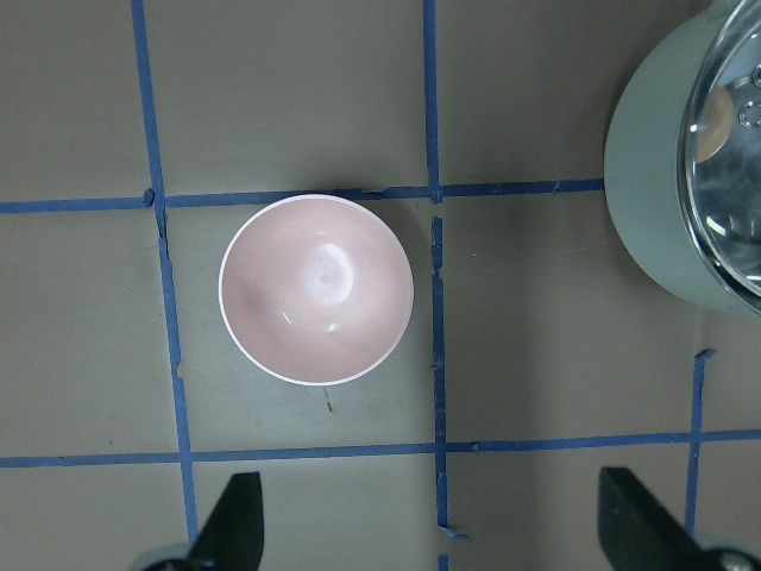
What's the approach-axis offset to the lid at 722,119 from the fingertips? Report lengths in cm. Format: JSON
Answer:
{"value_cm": 26.6}
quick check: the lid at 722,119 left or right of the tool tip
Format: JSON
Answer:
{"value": "right"}
